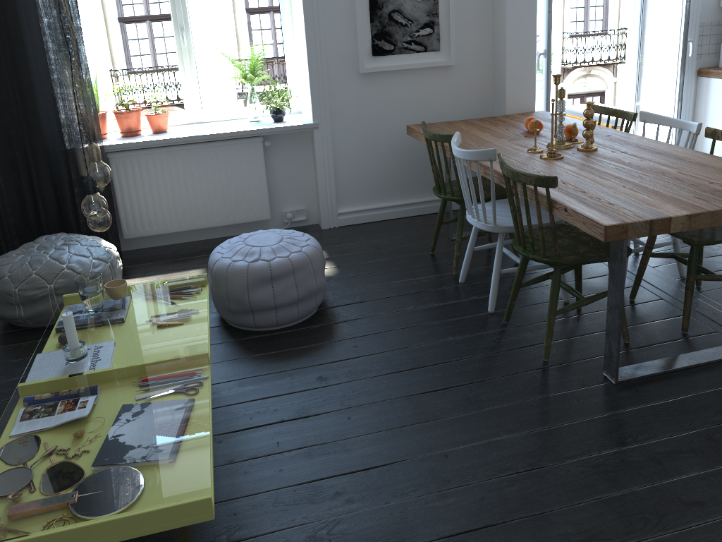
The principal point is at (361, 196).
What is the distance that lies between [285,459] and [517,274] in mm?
1342

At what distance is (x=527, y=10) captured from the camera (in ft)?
13.8

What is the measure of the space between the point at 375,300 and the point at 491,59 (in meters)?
2.10

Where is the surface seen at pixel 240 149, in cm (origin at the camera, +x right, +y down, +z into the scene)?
(-81, -32, 420)

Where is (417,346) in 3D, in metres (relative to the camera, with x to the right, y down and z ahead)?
(0.26, 0.68, 2.83)

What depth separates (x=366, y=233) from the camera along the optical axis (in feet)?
14.1

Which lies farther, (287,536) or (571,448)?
(571,448)

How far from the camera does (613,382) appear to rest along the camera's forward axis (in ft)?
8.06

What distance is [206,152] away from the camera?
415cm

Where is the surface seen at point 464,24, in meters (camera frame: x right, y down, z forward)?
(0.72, -1.20, 4.32)

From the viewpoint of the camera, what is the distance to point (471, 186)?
301 centimetres

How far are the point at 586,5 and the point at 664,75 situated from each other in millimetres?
2525

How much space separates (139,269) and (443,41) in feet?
8.32

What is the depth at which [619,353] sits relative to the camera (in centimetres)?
242

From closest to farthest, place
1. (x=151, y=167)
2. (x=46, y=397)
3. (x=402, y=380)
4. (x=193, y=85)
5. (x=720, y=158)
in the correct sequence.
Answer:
(x=402, y=380), (x=720, y=158), (x=151, y=167), (x=193, y=85), (x=46, y=397)

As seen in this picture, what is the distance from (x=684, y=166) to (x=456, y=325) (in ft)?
4.17

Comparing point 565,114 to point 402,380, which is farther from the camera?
point 565,114

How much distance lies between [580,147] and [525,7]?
140cm

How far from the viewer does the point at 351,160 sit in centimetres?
439

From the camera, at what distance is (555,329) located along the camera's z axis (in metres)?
2.90

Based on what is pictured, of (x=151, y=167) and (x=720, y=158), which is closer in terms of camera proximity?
(x=720, y=158)

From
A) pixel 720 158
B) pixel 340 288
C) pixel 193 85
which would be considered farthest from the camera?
pixel 193 85

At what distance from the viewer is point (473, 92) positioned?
176 inches
